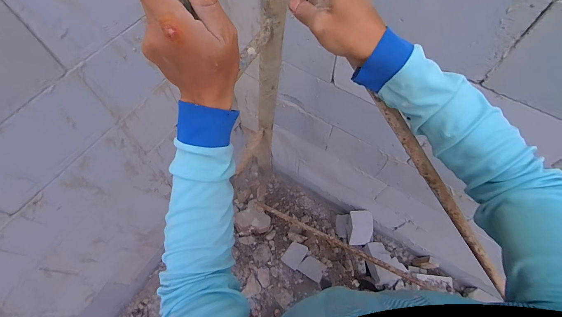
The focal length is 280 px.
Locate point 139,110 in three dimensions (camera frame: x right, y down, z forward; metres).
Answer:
(-0.429, -0.145, 0.846)

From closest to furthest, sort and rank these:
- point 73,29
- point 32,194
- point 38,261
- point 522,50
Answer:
point 522,50, point 73,29, point 32,194, point 38,261

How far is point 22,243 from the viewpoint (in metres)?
0.77

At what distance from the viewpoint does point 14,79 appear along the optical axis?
565mm

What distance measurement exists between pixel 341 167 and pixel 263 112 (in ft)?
2.32

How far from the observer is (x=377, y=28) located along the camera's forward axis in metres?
0.29

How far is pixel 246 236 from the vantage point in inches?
63.80

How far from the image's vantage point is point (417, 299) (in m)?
0.31

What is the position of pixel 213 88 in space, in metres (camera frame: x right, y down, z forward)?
(-0.066, -0.068, 0.271)

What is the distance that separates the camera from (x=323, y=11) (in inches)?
11.90

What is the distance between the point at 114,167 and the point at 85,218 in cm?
20.0

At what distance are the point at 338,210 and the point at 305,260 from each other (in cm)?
40.5

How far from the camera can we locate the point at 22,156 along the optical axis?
649 millimetres

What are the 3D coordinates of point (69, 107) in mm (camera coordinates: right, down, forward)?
(-524, -125, 688)

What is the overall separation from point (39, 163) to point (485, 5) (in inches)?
40.96

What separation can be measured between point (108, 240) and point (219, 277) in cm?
96.2

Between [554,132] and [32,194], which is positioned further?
[32,194]

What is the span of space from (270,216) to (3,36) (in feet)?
4.45

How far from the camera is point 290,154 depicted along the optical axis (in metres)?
1.51

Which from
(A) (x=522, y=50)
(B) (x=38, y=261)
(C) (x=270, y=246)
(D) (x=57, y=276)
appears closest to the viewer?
(A) (x=522, y=50)

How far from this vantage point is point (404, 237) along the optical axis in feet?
4.97

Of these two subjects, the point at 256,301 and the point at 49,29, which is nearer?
the point at 49,29

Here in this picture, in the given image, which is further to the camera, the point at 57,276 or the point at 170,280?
the point at 57,276
